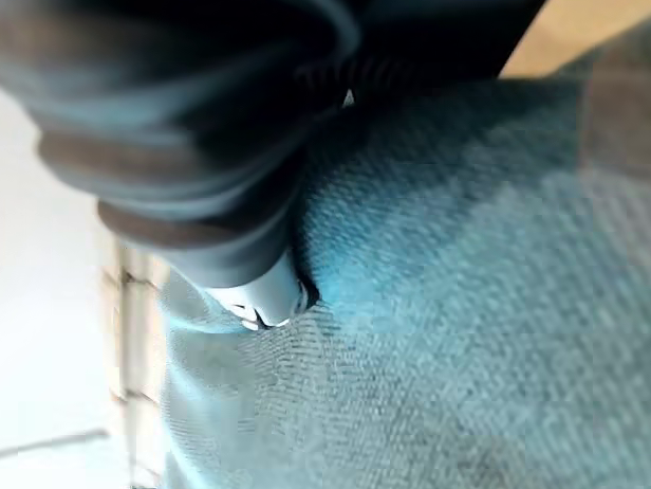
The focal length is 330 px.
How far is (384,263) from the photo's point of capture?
0.279 feet

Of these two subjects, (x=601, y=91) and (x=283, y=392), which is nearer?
(x=601, y=91)

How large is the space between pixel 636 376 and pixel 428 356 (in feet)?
0.127

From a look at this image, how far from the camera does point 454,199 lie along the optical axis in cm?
7.5

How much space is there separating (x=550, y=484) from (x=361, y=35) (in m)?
0.097

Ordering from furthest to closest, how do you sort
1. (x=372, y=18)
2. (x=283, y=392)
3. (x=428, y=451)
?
1. (x=283, y=392)
2. (x=428, y=451)
3. (x=372, y=18)

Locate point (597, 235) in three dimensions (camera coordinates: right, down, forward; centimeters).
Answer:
(5.2, -0.2, 6.7)

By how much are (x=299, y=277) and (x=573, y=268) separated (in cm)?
6.2

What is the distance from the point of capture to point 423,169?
76 mm

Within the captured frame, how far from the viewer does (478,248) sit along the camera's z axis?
77 mm

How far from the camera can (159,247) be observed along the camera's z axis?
0.068m

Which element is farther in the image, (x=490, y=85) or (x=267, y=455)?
(x=267, y=455)

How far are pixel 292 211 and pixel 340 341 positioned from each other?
40 millimetres

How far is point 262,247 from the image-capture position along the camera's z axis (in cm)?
7.4

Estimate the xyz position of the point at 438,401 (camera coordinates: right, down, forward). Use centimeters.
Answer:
(2.8, 3.9, 8.3)

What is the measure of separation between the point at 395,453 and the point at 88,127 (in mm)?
99

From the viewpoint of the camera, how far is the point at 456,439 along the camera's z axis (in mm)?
80

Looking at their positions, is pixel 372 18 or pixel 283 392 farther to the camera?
pixel 283 392

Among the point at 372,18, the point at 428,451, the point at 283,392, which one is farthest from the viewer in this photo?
the point at 283,392

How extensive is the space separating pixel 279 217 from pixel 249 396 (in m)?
0.076

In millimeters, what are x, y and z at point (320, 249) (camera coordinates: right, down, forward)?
(-1, 1, 89)

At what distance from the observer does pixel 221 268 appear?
0.248ft

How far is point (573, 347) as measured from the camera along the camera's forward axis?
0.071m
